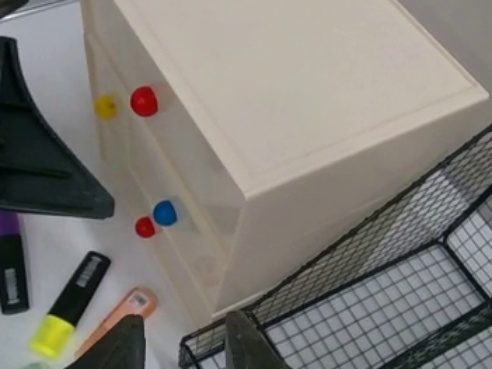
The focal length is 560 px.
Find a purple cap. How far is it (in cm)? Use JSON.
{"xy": [3, 222], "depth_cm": 51.2}
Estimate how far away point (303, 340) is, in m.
0.50
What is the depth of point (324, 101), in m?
0.31
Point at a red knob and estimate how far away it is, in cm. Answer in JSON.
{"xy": [143, 101], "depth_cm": 34.5}
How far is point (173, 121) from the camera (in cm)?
32.9
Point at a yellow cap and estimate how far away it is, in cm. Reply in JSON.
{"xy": [53, 334], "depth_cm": 46.7}
